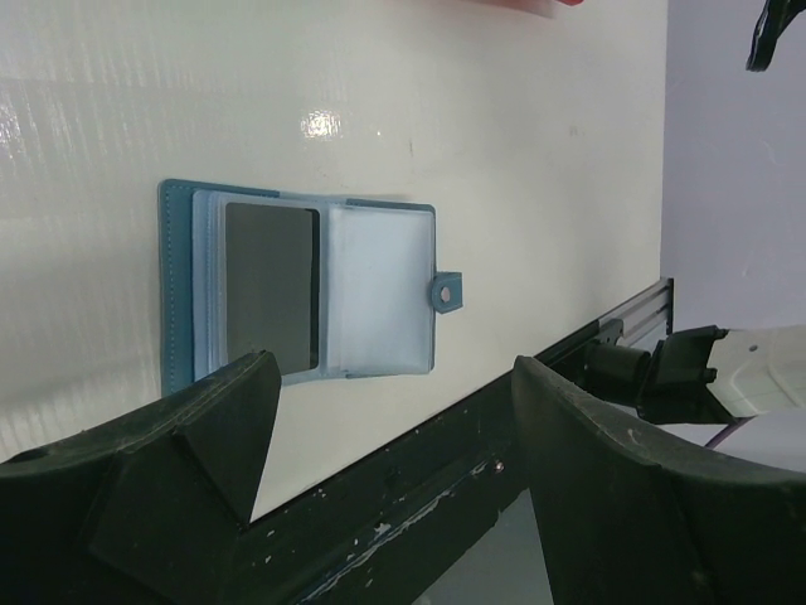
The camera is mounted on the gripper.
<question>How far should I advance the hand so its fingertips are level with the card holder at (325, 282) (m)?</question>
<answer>Roughly 0.094 m</answer>
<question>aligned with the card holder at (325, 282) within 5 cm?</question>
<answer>No</answer>
